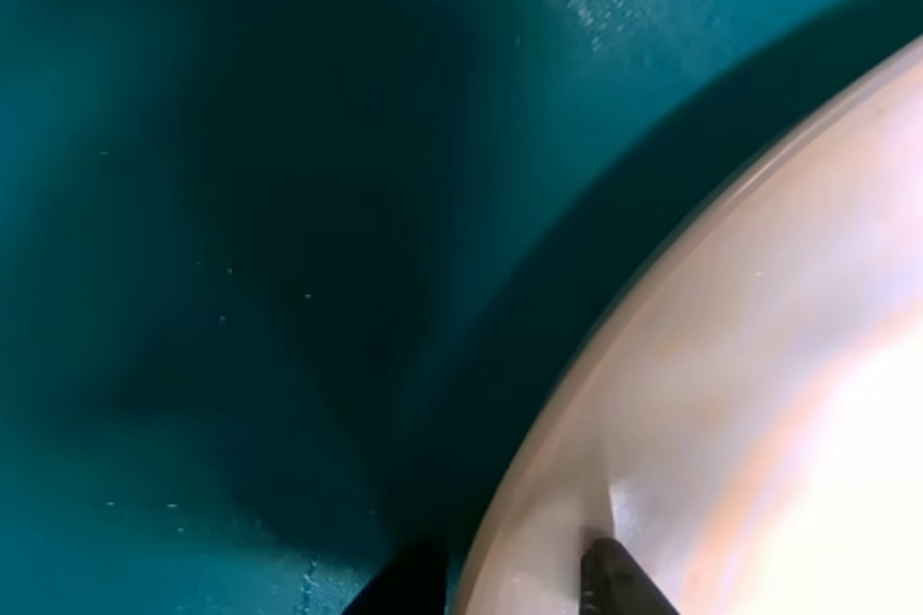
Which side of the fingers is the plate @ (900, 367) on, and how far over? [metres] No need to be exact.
right by 0.05 metres
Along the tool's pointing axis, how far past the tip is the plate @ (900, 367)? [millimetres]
about 11 millimetres
